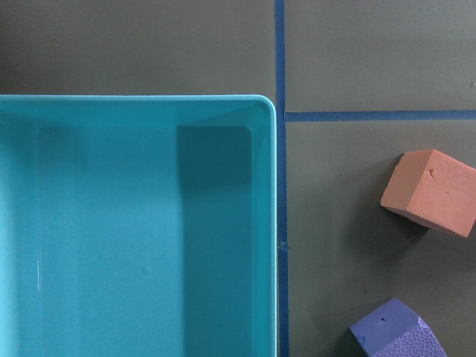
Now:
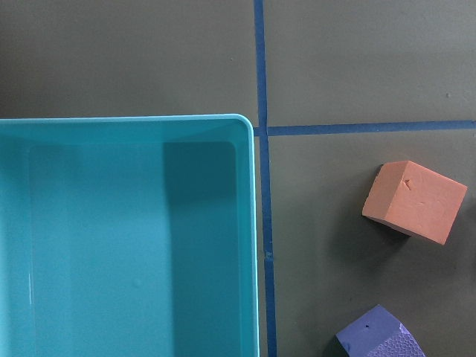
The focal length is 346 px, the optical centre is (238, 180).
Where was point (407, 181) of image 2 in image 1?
[431, 170]
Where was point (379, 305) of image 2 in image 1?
[395, 298]
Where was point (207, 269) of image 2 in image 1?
[220, 258]
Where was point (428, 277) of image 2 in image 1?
[445, 271]
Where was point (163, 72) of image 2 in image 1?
[178, 52]
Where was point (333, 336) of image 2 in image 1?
[347, 329]
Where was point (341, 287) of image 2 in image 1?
[357, 279]
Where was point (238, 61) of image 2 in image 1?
[256, 42]
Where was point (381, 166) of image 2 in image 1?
[401, 155]
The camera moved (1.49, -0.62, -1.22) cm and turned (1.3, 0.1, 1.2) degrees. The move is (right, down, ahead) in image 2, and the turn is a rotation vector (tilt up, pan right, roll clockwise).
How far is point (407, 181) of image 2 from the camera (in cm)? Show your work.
In image 1: (431, 170)
Lens distortion: small
Corrected for the turn = (431, 170) rotated by (-1.3, -0.1, -1.2) degrees = (430, 174)
Disparity in x = 430 - 407 = 23 px
Pixels from centre = 430 - 238 = 192 px
Depth = (focal length * move right - pixels from centre * move ahead) / disparity = (346 * 1.49 - 192 * (-1.22)) / 23 = (515.54 - (-234.24)) / 23 = 749.78 / 23 = 32.6 cm
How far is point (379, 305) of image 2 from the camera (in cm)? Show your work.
In image 1: (395, 298)
Lens distortion: small
Corrected for the turn = (395, 298) rotated by (-1.3, -0.1, -1.2) degrees = (398, 303)
Disparity in x = 398 - 379 = 19 px
Pixels from centre = 398 - 238 = 160 px
Depth = (focal length * move right - pixels from centre * move ahead) / disparity = (346 * 1.49 - 160 * (-1.22)) / 19 = (515.54 - (-195.2)) / 19 = 710.74 / 19 = 37.4 cm
